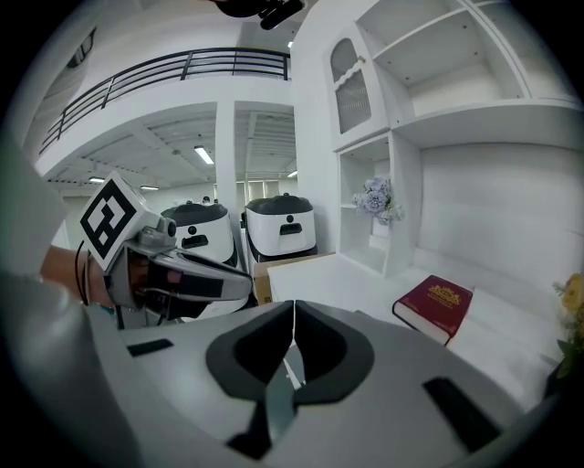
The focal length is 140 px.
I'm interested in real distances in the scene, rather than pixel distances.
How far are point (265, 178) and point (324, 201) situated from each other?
156.41 inches

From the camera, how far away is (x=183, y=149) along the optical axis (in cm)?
259.2

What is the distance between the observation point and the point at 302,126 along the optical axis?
1374mm

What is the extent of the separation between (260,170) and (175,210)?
4.072m

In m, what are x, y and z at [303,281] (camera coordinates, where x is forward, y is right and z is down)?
(0.477, 0.033, 0.173)

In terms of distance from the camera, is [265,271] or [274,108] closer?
[265,271]

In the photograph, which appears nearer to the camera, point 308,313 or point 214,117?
point 308,313

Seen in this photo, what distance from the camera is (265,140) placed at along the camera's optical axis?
293.0 centimetres

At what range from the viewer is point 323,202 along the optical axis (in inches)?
48.01

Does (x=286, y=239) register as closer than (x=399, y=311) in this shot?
No

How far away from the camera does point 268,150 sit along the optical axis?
140.18 inches

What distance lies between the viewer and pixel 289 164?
171.38 inches

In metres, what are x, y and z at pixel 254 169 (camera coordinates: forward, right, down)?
(4.211, -1.317, -2.099)

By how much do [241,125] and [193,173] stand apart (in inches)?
137.43

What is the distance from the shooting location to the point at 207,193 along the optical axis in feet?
16.476

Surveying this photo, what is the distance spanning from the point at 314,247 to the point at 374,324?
1.076 m

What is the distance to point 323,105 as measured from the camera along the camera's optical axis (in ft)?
3.061
